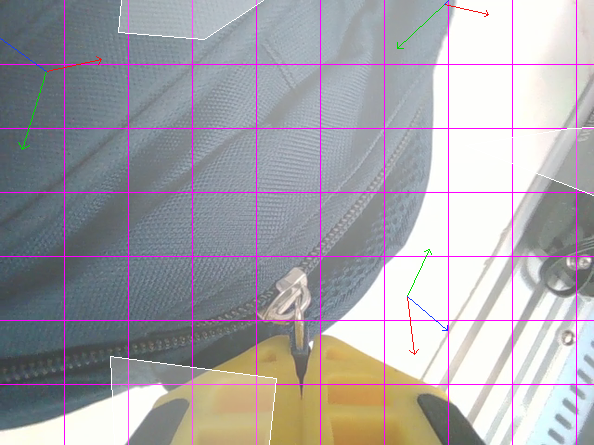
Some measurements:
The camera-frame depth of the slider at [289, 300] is 8.5 centimeters.
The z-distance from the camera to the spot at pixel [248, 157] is 7.6 centimeters.
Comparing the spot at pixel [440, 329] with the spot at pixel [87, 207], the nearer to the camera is the spot at pixel [87, 207].
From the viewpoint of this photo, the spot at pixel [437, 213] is 20.3 centimeters away.
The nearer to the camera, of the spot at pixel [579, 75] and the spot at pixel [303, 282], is the spot at pixel [303, 282].
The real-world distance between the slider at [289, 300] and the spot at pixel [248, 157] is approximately 3.4 centimeters.
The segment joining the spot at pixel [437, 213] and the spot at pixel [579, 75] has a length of 14.8 centimeters.
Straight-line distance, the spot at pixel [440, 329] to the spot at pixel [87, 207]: 19.2 centimeters.
